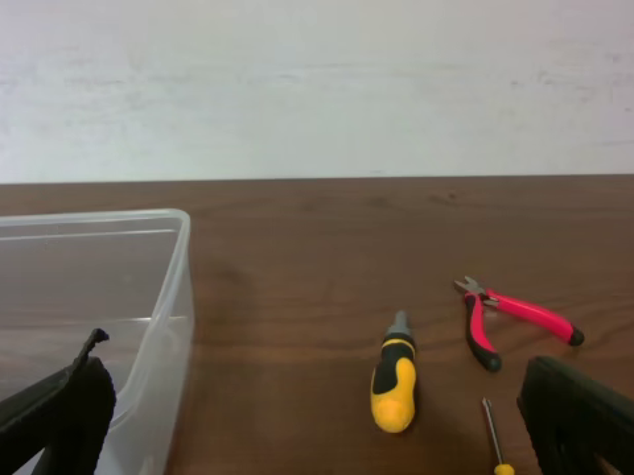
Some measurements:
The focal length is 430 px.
Question: Sideways distance, fingertips to the yellow-handled screwdriver seen at 394,374? Use a full sentence.
Answer: Measured sideways from the fingers, the position of the yellow-handled screwdriver seen at 394,374 is 5.1 centimetres right.

Question: Checking: how far is the yellow-handled screwdriver seen at 394,374 from my camera right now? Use a full sentence.
Answer: In this image, the depth of the yellow-handled screwdriver seen at 394,374 is roughly 27.3 centimetres.

